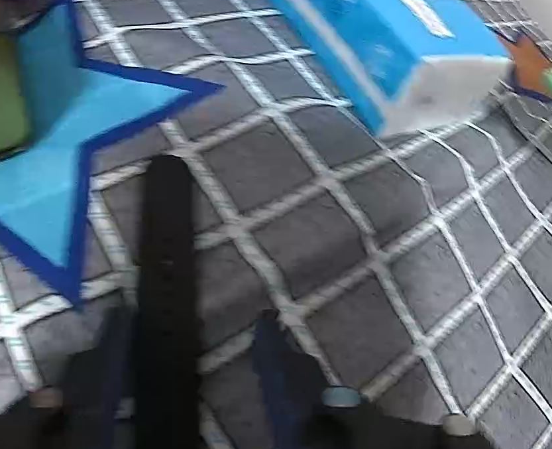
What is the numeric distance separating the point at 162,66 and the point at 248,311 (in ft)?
0.389

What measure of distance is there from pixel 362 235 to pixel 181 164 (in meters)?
0.077

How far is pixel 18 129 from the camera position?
5.01 inches

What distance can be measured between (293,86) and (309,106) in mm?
17

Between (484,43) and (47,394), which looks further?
(484,43)

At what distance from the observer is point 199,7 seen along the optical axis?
208mm

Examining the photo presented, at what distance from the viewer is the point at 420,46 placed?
6.03 inches

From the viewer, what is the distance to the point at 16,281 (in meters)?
0.112

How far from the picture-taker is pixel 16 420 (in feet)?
0.195

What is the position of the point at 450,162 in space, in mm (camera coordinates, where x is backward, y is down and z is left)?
(-201, -32, -94)

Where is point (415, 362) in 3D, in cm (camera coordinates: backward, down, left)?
(-14.6, 5.3, -5.6)

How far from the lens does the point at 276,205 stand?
15.5cm

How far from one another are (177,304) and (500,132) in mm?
225

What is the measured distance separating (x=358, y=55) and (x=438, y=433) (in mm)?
167

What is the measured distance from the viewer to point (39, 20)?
169mm

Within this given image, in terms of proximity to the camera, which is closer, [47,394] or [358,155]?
[47,394]

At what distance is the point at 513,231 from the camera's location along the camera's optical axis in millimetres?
198

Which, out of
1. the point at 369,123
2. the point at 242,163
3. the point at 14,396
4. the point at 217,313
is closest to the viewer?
the point at 14,396

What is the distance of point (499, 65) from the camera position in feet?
0.601

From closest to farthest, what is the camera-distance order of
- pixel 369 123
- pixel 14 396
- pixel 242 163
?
pixel 14 396
pixel 242 163
pixel 369 123

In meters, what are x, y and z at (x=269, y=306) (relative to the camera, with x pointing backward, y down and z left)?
(-0.136, 0.028, 0.002)

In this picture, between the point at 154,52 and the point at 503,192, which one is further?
the point at 503,192
